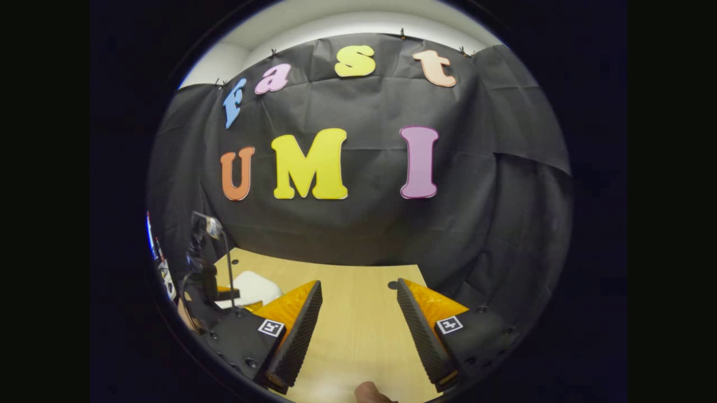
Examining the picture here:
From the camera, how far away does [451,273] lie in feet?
2.817

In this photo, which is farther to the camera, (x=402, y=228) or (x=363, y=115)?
(x=402, y=228)

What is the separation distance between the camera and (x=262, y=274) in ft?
2.403

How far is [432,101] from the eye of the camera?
0.565 m

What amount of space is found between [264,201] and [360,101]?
644 millimetres

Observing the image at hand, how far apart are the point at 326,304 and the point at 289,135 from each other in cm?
77.2

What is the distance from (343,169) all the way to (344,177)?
37mm

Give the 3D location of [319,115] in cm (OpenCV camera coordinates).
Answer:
(-14.2, -46.3, 61.7)

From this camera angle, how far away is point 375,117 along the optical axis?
601 millimetres

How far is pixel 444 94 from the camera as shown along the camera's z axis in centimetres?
55.1

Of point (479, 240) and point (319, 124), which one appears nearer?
point (319, 124)

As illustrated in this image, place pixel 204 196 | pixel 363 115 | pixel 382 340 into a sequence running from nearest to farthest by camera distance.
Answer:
pixel 382 340, pixel 363 115, pixel 204 196

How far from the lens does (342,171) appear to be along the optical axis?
669 mm

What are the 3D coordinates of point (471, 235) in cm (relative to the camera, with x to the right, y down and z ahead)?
(58.9, 10.3, 78.3)

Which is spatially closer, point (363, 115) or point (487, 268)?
point (363, 115)

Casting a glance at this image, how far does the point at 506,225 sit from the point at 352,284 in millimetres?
834

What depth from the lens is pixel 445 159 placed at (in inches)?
25.59

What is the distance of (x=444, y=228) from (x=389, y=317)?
1.648 ft

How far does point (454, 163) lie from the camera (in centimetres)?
67.7

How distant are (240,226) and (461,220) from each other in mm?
1135

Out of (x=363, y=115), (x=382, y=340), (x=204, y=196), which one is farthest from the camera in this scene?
(x=204, y=196)

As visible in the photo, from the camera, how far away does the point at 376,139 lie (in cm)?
62.2

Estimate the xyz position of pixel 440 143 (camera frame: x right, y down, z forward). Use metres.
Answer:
(0.340, -0.339, 0.619)
